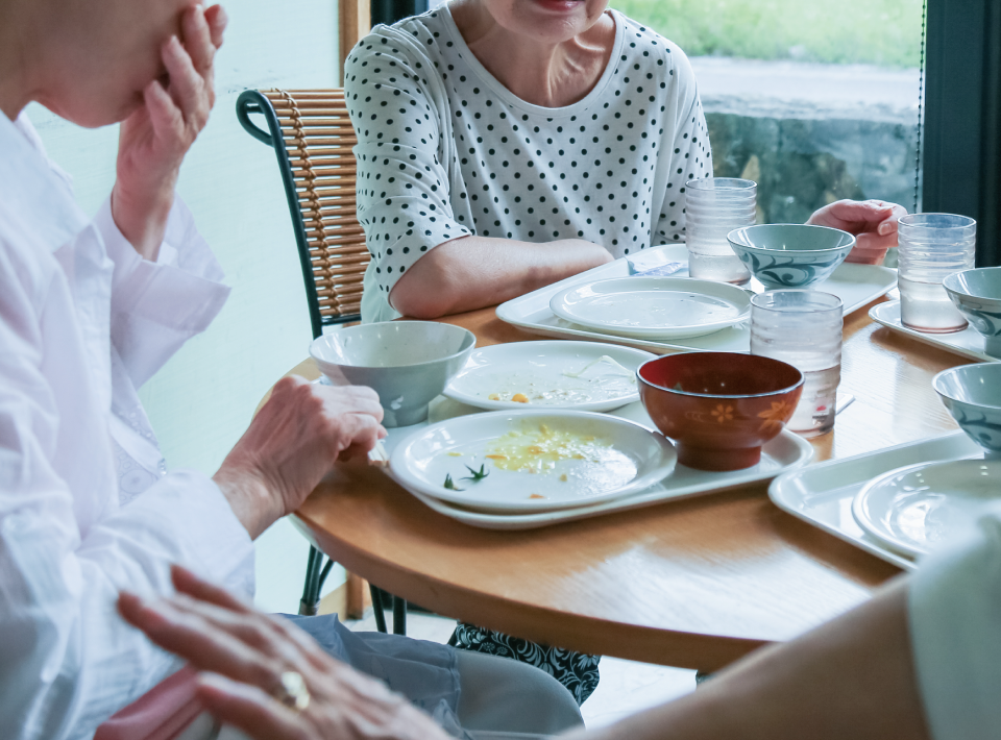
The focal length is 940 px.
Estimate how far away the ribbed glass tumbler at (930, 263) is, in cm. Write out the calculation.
Edges: (936, 212), (935, 331)
Physical size ≈ 16.6 cm
Apparent size = √((936 − 935)² + (331 − 212)²) = 119 px
Depth = focal length × physical size ÷ apparent size = 940 × 16.6 ÷ 119 = 131.1 cm
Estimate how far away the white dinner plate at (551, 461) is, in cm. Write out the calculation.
Edges: (390, 461), (676, 461)
Physical size ≈ 29.1 cm
Apparent size = 676 − 390 = 286 px
Depth = focal length × physical size ÷ apparent size = 940 × 29.1 ÷ 286 = 95.6 cm
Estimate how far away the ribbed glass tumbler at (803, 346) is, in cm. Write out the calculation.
Edges: (796, 289), (796, 432)
Physical size ≈ 15.8 cm
Apparent size = 432 − 289 = 143 px
Depth = focal length × physical size ÷ apparent size = 940 × 15.8 ÷ 143 = 103.9 cm
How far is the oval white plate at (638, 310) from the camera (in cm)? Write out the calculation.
Edges: (550, 306), (750, 306)
Physical size ≈ 30.8 cm
Apparent size = 750 − 550 = 200 px
Depth = focal length × physical size ÷ apparent size = 940 × 30.8 ÷ 200 = 144.8 cm
